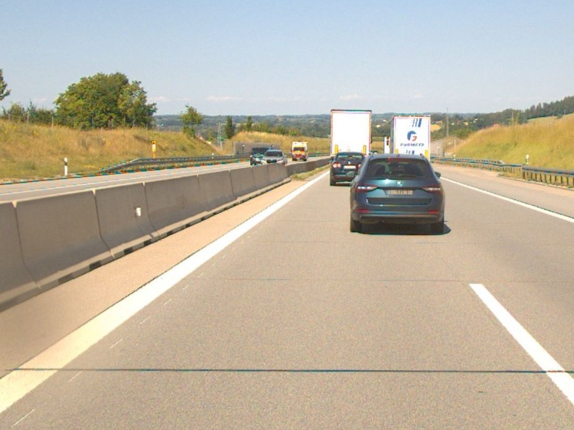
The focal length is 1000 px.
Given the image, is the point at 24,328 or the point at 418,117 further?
the point at 418,117

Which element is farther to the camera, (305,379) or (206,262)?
(206,262)

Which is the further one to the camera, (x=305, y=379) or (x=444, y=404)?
(x=305, y=379)

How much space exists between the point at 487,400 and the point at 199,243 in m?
11.2

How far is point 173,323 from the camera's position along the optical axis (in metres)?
9.13

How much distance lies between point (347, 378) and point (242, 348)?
131cm

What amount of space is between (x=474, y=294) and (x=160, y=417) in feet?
17.9

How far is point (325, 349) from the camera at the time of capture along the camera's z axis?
800 cm

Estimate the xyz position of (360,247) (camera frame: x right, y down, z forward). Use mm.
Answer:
(1197, 498, 16252)

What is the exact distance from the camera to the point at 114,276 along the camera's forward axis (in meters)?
12.8

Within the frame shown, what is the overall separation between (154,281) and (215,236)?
6.60 metres

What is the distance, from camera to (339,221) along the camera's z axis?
2216 cm

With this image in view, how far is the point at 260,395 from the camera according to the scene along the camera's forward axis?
6.51 m

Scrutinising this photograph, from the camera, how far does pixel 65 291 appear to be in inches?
456

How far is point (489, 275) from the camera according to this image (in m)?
12.5

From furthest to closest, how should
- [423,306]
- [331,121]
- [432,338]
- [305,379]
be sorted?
1. [331,121]
2. [423,306]
3. [432,338]
4. [305,379]

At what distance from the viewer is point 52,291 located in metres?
11.7

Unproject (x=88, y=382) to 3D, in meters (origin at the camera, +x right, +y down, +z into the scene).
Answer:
(-1.31, 1.06, 6.89)

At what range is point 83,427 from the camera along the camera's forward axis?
5.78 metres

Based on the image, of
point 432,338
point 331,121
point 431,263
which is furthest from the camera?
point 331,121

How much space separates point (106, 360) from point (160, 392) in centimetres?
115

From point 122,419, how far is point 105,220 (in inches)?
366

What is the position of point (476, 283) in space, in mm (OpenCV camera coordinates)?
(2231, 772, 11696)
